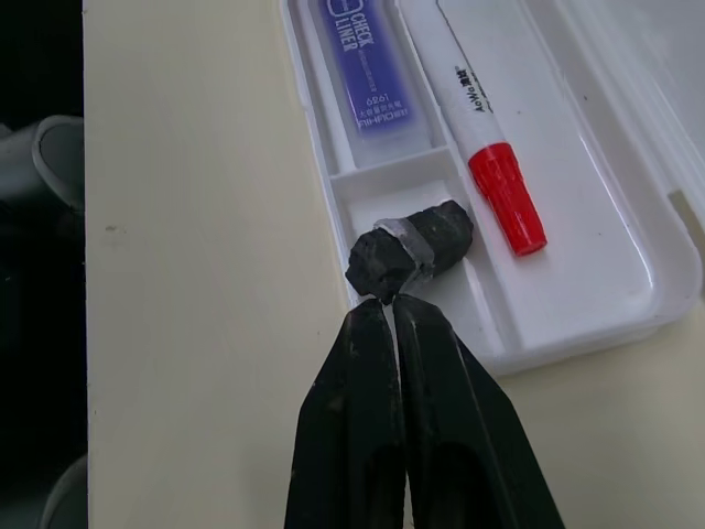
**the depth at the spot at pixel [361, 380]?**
6.9 cm

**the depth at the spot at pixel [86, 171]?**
16.6 cm

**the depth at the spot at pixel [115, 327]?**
14.4 cm

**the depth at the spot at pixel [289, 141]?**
16.0 cm

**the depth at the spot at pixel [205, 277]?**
14.6 cm

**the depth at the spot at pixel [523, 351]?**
12.7 cm

